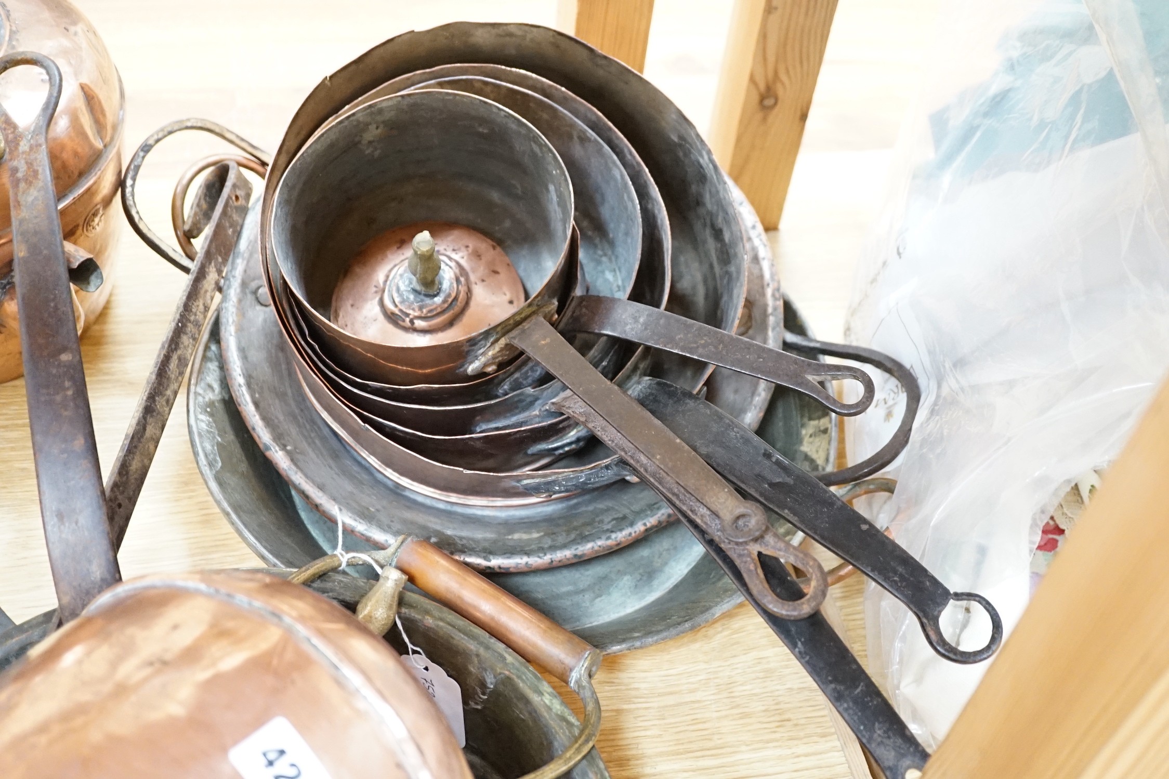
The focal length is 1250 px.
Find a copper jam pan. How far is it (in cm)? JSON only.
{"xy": [566, 592], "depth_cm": 78.1}
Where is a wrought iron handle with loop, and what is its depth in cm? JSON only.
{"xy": [810, 508], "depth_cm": 64.9}
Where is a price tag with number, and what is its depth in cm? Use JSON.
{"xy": [438, 691], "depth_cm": 65.9}
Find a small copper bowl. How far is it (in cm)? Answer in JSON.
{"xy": [422, 190], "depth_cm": 85.2}
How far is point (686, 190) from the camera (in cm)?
81.0
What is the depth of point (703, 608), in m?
0.76
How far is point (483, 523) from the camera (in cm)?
76.0
